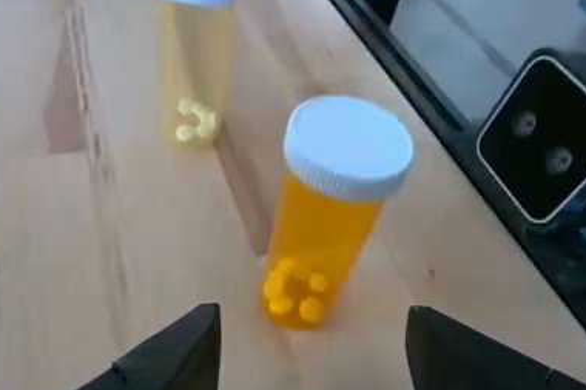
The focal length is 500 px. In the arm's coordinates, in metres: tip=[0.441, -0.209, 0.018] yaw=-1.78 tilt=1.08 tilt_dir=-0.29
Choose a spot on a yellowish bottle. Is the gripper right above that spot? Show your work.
Yellowish bottle: pixel (193, 47)
Going straight down, the gripper lands at: (300, 388)
Offset right in the picture: about -0.038 m
Offset up in the picture: about 0.089 m
Picture right, in the arm's axes = (cos(yaw), sin(yaw)) = (cos(-1.78), sin(-1.78)) = (-0.208, -0.978)
Picture up, in the arm's axes = (-sin(yaw), cos(yaw)) = (0.978, -0.208)
Move = offset right * picture right + offset up * picture up = -0.038 * (-0.208, -0.978) + 0.089 * (0.978, -0.208) = (0.095, 0.019) m
Target = tip + move = (0.441, -0.209) + (0.095, 0.019) = (0.536, -0.190) m
Distance to move = sqrt(0.095^2 + 0.019^2) = 0.097 m
Lined up (within 0.02 m)? 0.097 >= 0.02, so no
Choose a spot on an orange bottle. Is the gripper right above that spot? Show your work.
Orange bottle: pixel (332, 207)
Going straight down, the gripper lands at: (300, 388)
Offset right in the picture: about -0.002 m
Offset up in the picture: about 0.015 m
Picture right, in the arm's axes = (cos(yaw), sin(yaw)) = (cos(-1.78), sin(-1.78)) = (-0.208, -0.978)
Picture up, in the arm's axes = (-sin(yaw), cos(yaw)) = (0.978, -0.208)
Move = offset right * picture right + offset up * picture up = -0.002 * (-0.208, -0.978) + 0.015 * (0.978, -0.208) = (0.015, -0.001) m
Target = tip + move = (0.441, -0.209) + (0.015, -0.001) = (0.456, -0.210) m
Distance to move = sqrt(0.015^2 + (-0.001)^2) = 0.015 m
Lined up (within 0.02 m)? 0.015 < 0.02, so yes
